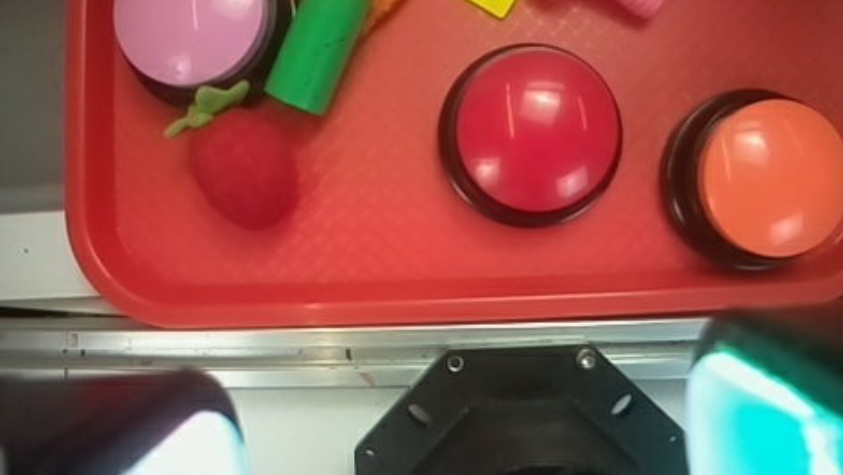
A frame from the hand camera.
### right or left: where does the strawberry at (244, 169) have to go to get to the red button?
right

### Is the 40 mm opening of the gripper wide enough for the red button? Return a boolean.
false

